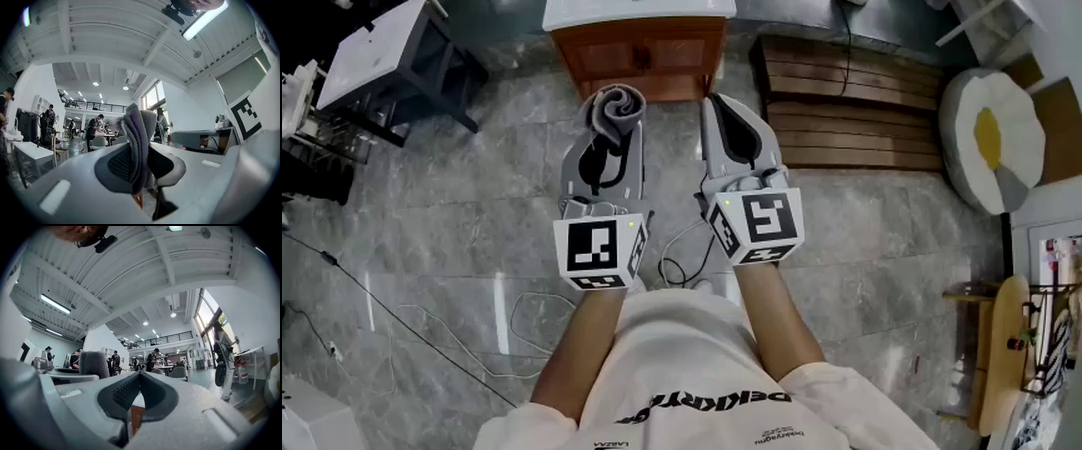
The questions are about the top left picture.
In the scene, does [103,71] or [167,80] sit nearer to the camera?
[167,80]

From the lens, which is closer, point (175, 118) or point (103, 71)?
point (175, 118)

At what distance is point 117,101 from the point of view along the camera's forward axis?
22.101 ft

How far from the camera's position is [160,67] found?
175.0 centimetres

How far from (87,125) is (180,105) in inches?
149.97

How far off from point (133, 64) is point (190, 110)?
2.576 meters

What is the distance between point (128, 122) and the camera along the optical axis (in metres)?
0.084

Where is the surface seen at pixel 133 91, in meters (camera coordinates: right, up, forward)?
(-0.653, 2.185, 7.167)

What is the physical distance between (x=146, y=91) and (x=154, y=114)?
257.70 inches

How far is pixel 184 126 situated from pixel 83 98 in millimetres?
7755

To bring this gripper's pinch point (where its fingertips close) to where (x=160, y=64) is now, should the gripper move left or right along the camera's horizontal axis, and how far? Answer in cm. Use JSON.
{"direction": "right", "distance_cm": 60.9}

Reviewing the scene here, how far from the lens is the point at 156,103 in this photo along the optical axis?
465.6cm

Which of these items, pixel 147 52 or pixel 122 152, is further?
pixel 147 52

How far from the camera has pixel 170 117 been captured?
10.301 feet

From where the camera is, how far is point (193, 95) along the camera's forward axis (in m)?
2.127

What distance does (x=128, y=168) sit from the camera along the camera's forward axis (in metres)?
0.075

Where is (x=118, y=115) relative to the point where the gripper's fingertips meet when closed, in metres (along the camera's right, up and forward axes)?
(-2.190, -0.411, 6.508)

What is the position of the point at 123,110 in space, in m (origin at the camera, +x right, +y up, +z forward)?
(-1.746, -0.012, 6.924)

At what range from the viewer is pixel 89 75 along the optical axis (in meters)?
4.103

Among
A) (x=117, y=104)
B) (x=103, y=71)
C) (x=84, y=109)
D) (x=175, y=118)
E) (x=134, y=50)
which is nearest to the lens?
(x=134, y=50)

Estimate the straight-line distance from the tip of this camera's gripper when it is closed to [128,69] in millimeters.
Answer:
1806

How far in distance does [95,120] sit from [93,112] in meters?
4.422

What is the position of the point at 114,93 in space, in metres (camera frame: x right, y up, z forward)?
(-2.454, 1.661, 6.126)

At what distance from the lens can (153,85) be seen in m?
5.380

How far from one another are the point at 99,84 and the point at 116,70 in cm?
236.5

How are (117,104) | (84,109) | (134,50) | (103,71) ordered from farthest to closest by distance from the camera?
(117,104), (84,109), (103,71), (134,50)

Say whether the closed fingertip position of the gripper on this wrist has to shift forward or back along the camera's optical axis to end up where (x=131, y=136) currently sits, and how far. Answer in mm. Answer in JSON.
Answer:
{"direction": "back", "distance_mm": 29}
